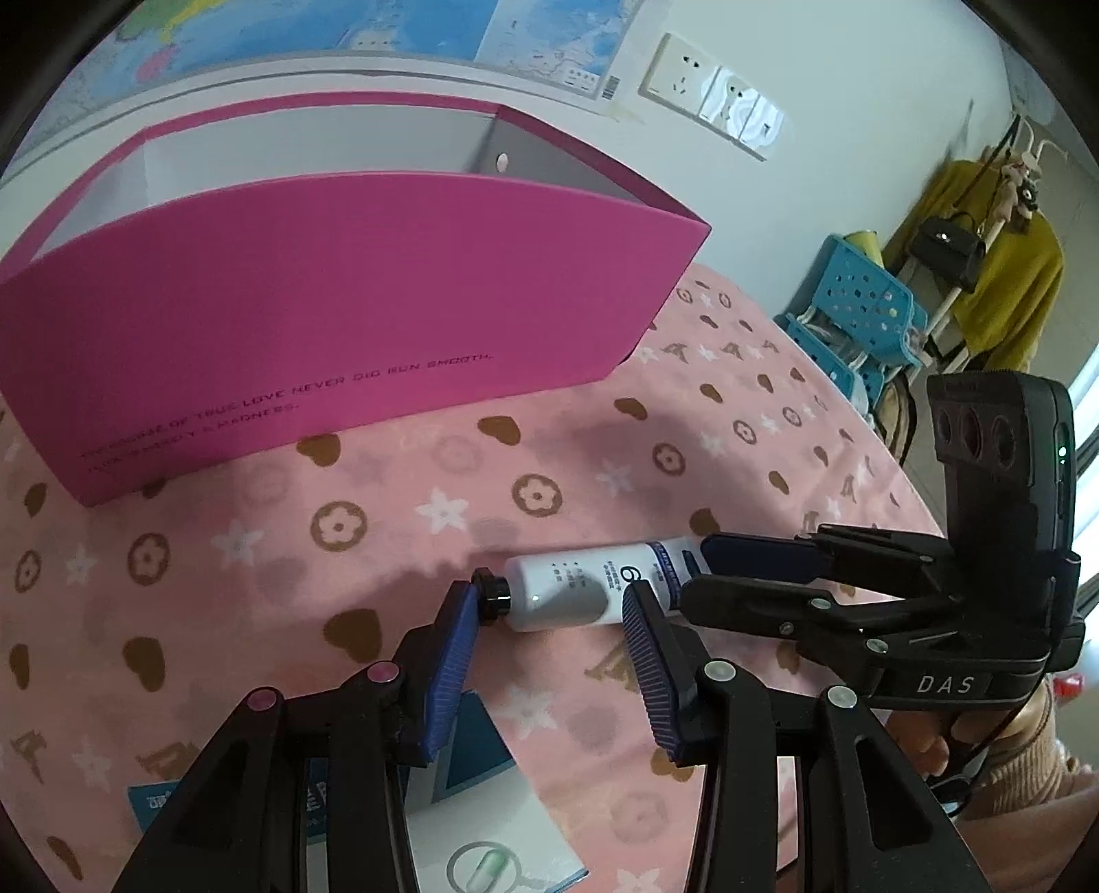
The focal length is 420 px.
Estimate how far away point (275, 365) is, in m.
0.114
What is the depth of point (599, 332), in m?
0.194
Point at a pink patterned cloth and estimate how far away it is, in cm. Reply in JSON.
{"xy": [284, 569], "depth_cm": 11.9}
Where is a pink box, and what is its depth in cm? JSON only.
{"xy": [231, 290], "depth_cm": 8.3}
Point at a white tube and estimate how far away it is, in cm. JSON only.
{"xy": [558, 587], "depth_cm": 12.7}
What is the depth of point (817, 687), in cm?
15.4
